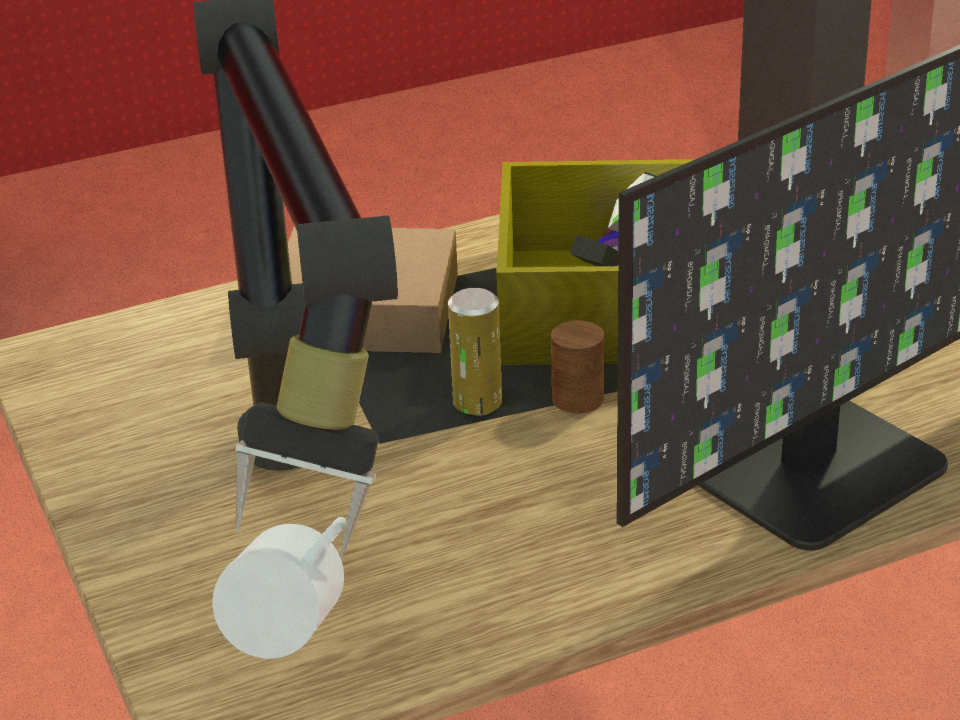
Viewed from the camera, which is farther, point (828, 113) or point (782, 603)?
point (782, 603)

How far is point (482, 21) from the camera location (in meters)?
4.724

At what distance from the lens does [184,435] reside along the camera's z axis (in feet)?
6.492

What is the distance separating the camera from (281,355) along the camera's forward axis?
1864 millimetres

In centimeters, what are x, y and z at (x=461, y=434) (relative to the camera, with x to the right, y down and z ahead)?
(-2.0, 7.9, 196.2)

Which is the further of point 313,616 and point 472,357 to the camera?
point 472,357

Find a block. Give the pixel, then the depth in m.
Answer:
(594, 252), 2.075 m

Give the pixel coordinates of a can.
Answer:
(475, 351)

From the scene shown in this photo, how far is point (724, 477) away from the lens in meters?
1.867

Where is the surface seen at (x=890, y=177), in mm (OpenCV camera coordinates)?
(385, -171, 1736)

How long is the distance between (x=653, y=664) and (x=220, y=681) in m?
1.370

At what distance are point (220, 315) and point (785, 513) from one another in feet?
2.415

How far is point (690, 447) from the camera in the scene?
1.711 meters

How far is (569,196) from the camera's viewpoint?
2233mm

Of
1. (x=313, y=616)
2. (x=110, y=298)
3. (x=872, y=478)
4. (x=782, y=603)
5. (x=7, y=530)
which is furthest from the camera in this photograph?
(x=110, y=298)

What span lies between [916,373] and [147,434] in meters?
0.838

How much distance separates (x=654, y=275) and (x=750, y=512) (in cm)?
35.1

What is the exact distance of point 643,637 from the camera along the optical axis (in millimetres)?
1705

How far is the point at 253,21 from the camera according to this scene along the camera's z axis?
1745mm
